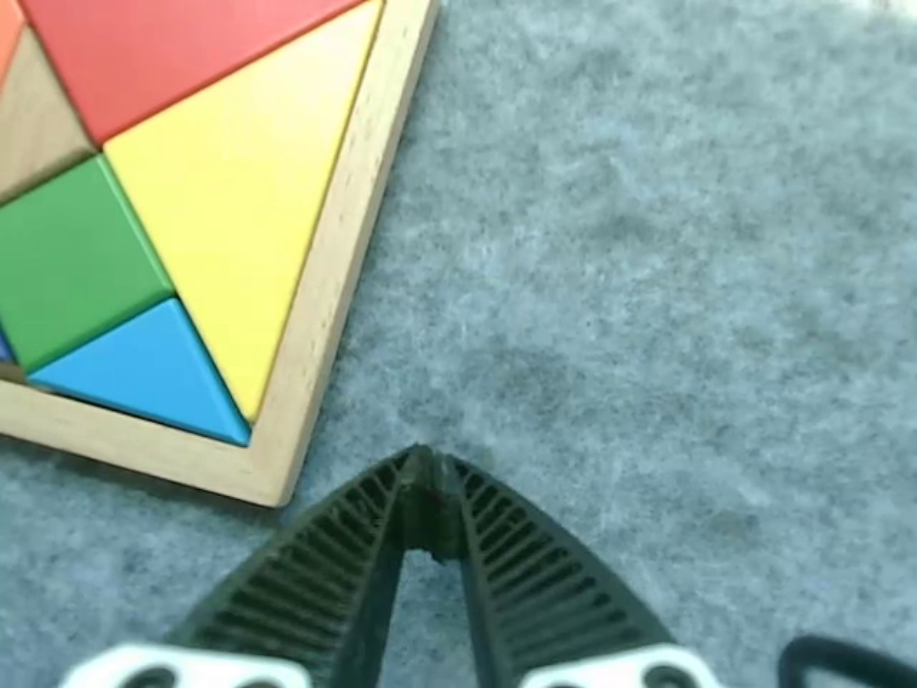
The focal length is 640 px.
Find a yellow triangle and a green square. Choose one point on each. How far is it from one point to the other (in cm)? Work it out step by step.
Yellow triangle: at (237, 208), depth ≈ 13.1 cm
Green square: at (72, 258), depth ≈ 12.9 cm
Offset in the image plane ≈ 3.4 cm
Depth offset = 13.1 - 12.9 = 0.2 cm
Total distance = sqrt(offset in the image plane^2 + depth offset^2) = sqrt(3.4^2 + 0.2^2) = 3.4 cm
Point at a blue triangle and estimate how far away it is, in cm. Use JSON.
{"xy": [136, 370], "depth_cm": 12.6}
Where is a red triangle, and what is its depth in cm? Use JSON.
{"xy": [158, 58], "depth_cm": 13.5}
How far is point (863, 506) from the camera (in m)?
0.130
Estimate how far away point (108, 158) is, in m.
0.132
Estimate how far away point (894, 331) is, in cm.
13.4
